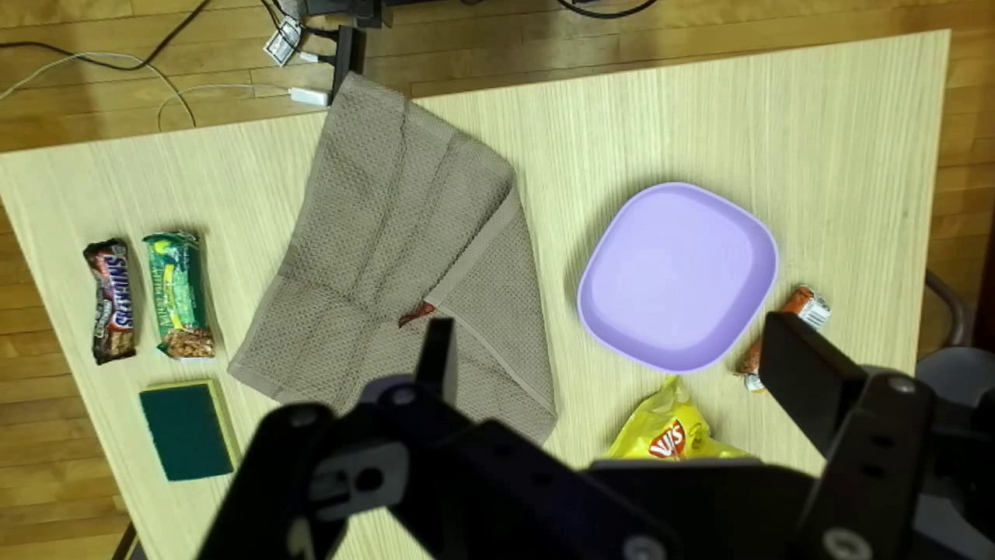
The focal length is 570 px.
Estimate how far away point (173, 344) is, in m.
0.565
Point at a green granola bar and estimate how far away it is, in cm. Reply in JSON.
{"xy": [177, 288], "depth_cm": 54.5}
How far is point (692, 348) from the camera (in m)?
0.617
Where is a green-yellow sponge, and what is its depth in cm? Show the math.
Position in the image: (186, 432)
Opposite edges: (153, 442), (219, 422)
Apparent size = √((219 - 153)² + (442 - 422)²) = 69 px
Real size ≈ 7.4 cm
Depth = focal length × real size / apparent size = 570 × 7.4 / 69 = 61.1 cm
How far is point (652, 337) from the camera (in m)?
0.614
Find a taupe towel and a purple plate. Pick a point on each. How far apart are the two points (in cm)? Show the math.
Taupe towel: pixel (389, 225), depth ≈ 55.9 cm
Purple plate: pixel (676, 276), depth ≈ 59.5 cm
Gap across the image ≈ 29.8 cm
Depth gap = 59.5 - 55.9 = 3.6 cm
Distance = √(gap across the image² + depth gap²) = √(29.8² + 3.6²) = 30.0 cm
